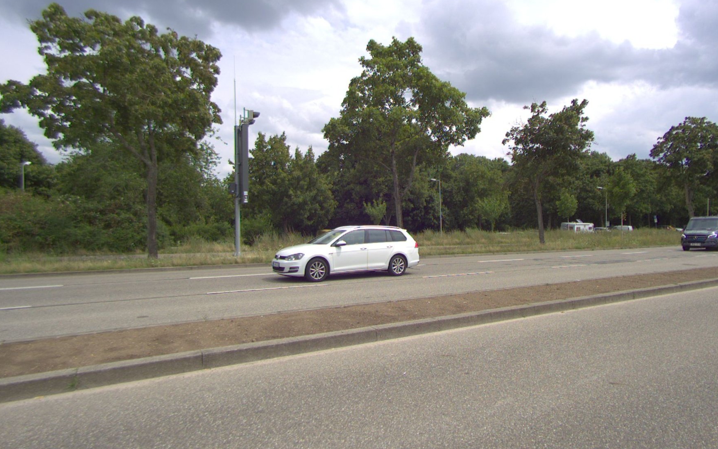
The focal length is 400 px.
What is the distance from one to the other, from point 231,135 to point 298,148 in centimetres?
2069

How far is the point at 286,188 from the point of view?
36815mm

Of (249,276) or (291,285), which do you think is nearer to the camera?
(291,285)

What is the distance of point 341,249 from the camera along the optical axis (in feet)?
36.7

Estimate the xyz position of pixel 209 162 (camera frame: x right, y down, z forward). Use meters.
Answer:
(-9.08, -3.65, 24.78)

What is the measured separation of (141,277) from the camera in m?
11.6

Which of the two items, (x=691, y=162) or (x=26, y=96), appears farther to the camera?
(x=691, y=162)

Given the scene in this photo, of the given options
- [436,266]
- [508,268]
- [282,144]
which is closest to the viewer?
[508,268]

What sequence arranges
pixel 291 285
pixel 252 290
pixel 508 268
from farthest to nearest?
pixel 508 268 > pixel 291 285 > pixel 252 290

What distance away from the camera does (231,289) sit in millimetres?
9012

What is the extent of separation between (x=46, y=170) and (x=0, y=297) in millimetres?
34402

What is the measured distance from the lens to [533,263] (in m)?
14.8

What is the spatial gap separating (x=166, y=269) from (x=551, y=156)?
78.7ft

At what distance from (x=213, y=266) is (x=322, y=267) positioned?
6108mm

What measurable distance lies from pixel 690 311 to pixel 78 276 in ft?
49.3

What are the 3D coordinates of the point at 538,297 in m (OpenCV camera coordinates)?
(3.11, 1.20, 6.93)

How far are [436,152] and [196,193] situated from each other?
47.6 ft

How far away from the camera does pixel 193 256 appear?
51.5ft

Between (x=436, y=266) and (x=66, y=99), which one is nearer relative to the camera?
(x=436, y=266)

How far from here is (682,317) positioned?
240 inches

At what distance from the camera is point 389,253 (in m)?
11.9

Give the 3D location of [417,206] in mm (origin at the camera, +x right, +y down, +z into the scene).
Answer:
(6897, -1973, 47232)

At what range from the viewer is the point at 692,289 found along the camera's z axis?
28.2 feet
